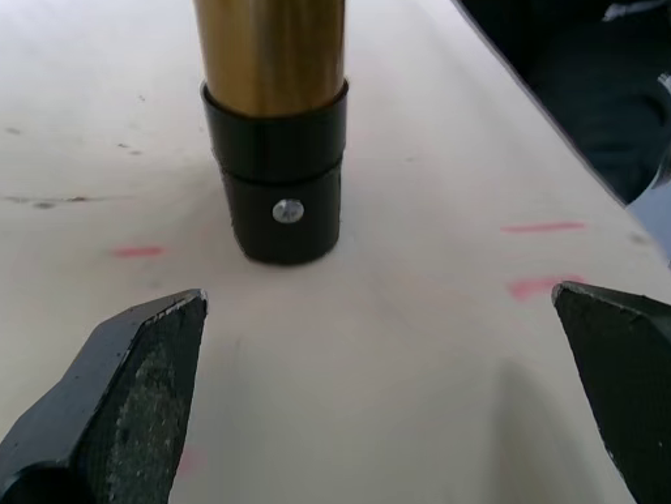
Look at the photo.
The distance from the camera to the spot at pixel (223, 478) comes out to 9cm.
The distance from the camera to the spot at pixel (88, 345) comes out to 7cm.
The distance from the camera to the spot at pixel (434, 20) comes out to 25cm.
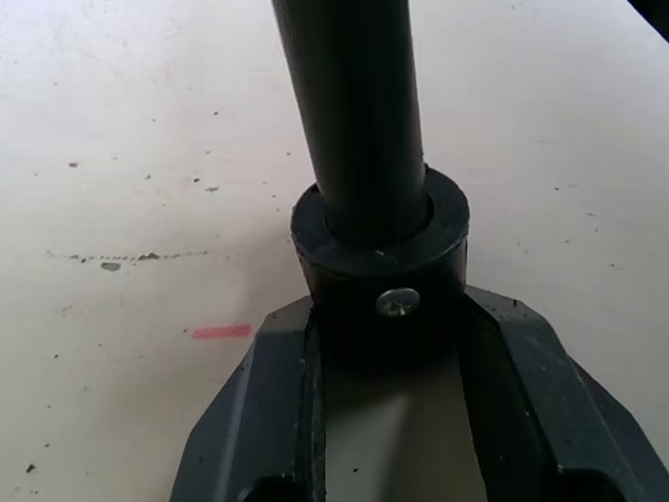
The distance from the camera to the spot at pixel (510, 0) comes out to 19cm.
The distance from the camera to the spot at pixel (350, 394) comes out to 10cm.
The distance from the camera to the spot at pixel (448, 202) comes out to 8cm.
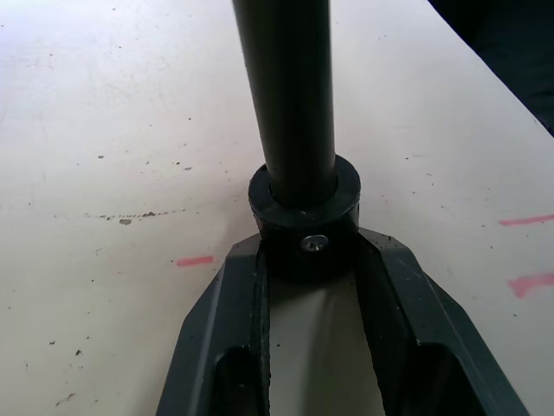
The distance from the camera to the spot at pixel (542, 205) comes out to 11cm.
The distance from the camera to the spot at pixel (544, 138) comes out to 13cm.
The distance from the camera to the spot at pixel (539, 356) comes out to 8cm.
